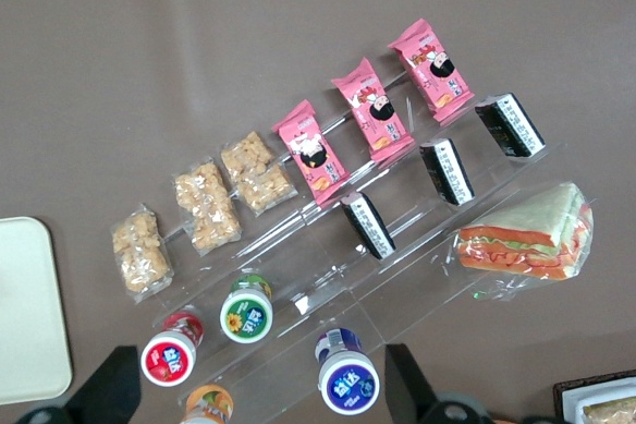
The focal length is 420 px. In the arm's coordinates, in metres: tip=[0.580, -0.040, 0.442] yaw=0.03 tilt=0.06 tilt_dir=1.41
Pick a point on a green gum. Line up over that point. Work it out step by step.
Green gum: at (248, 311)
Going straight down, the gripper lands at: (283, 220)
Error right in the image: about -0.036 m
Error up in the image: about -0.078 m
Image right, in the arm's axes = (cos(yaw), sin(yaw)) = (cos(0.03), sin(0.03)) = (1.000, 0.030)
Image up, in the arm's axes = (-sin(yaw), cos(yaw)) = (-0.030, 1.000)
Move = error right * image right + error up * image up = -0.036 * (1.000, 0.030) + (-0.078) * (-0.030, 1.000) = (-0.034, -0.079) m
Goal = tip + move = (0.580, -0.040) + (-0.034, -0.079) = (0.546, -0.119) m
Distance to move = sqrt((-0.034)^2 + (-0.079)^2) = 0.086 m
Lined up before the move (within 0.02 m)? 0.086 >= 0.02, so no
